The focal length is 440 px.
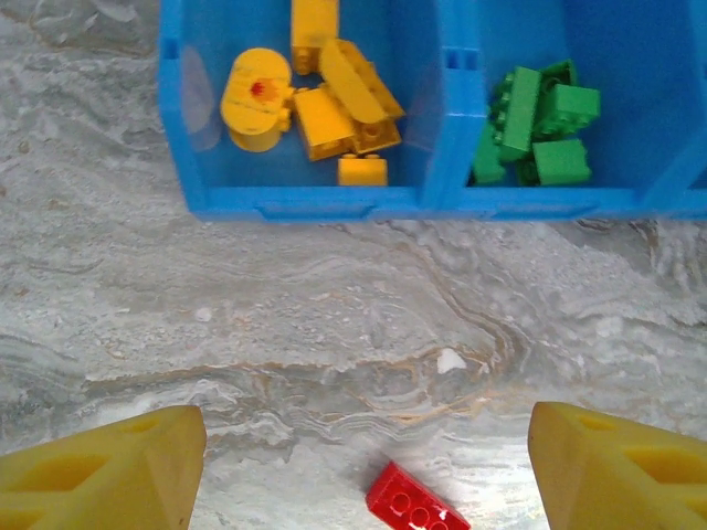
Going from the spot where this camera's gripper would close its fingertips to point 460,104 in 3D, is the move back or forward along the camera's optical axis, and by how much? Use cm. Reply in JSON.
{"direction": "forward", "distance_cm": 13.0}

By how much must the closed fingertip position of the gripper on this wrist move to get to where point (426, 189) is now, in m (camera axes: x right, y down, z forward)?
(0.040, -0.081, 0.168)

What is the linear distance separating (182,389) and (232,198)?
5.40 inches

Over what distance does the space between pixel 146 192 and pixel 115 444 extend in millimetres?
273

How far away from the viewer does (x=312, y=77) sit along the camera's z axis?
328 mm

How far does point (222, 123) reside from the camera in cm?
31.2

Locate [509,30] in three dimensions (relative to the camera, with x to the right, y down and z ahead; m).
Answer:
(0.126, -0.196, 0.357)

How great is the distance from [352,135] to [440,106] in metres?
0.081

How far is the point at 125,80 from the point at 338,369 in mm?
263

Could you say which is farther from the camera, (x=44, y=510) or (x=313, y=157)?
(x=313, y=157)

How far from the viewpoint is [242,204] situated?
0.852ft

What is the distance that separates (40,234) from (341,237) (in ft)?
0.684

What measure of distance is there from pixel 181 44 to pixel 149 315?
177mm

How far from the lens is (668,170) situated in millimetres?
267

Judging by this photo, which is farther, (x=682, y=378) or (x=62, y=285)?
(x=682, y=378)

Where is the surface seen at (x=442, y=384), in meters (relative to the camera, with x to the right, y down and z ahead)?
(0.061, 0.087, 0.317)

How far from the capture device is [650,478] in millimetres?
61

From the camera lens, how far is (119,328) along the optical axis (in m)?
0.294

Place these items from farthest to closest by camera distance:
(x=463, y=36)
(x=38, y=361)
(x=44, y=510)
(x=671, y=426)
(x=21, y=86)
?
(x=671, y=426) > (x=21, y=86) > (x=38, y=361) > (x=463, y=36) > (x=44, y=510)

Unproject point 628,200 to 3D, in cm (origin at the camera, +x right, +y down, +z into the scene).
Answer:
(18.3, -4.4, 29.2)

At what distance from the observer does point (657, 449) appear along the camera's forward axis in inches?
2.72

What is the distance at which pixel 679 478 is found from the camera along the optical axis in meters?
0.069

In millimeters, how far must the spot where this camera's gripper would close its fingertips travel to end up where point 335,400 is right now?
222

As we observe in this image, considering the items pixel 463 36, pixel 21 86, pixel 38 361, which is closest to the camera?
pixel 463 36

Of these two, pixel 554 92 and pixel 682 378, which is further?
pixel 682 378

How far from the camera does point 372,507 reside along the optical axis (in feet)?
0.910

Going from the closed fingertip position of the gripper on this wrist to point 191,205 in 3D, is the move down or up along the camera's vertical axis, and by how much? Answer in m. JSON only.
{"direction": "up", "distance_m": 0.070}
